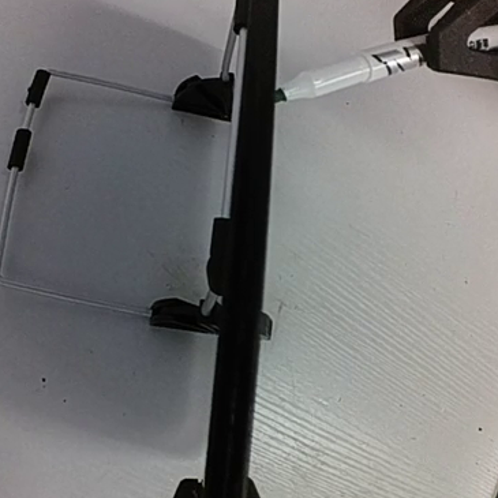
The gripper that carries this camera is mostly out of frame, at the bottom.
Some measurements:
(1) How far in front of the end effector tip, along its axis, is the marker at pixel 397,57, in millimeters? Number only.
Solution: 79
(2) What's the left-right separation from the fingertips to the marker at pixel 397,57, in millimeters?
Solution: right: 54
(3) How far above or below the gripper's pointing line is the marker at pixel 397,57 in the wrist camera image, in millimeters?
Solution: up: 88
